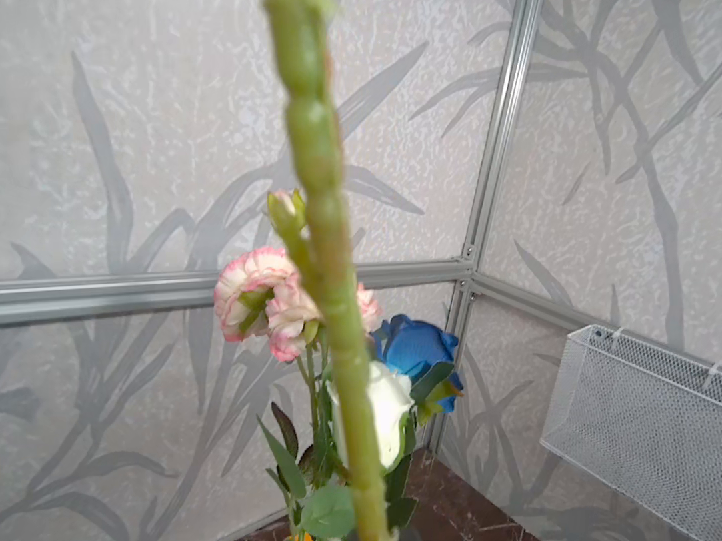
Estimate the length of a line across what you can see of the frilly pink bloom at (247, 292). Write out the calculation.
Actual size ≈ 7.0 cm
Edge pixels: (225, 338), (271, 247)
Apparent size = √((271 - 225)² + (338 - 247)²) = 102 px
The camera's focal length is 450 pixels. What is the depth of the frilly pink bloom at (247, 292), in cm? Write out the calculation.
Distance from the camera = focal length · actual size / apparent size = 450 · 7.0 / 102 = 30.9 cm
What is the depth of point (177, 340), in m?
0.56
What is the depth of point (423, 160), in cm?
74.5
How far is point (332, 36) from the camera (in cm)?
56.8
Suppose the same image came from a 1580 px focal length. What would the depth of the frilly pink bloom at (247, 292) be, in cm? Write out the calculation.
Distance from the camera = focal length · actual size / apparent size = 1580 · 7.0 / 102 = 108.4 cm
